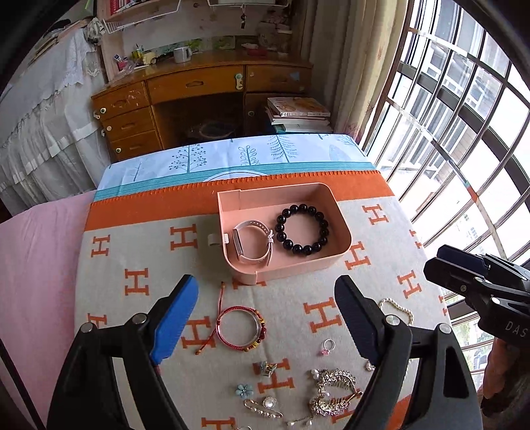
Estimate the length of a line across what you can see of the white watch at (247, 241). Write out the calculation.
True size ≈ 5.5 cm
Edges: (233, 240), (273, 243)
Size in pixels = √((273 − 233)² + (243 − 240)²) = 40 px
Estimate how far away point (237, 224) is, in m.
0.32
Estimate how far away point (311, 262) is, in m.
0.25
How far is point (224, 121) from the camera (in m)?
1.24
